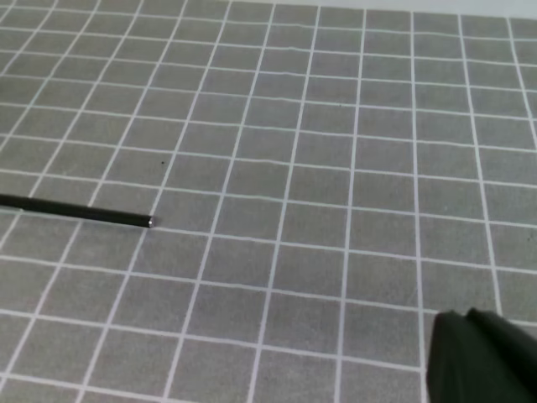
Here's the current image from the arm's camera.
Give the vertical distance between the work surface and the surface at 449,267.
0.000 m

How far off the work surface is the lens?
0.298 m

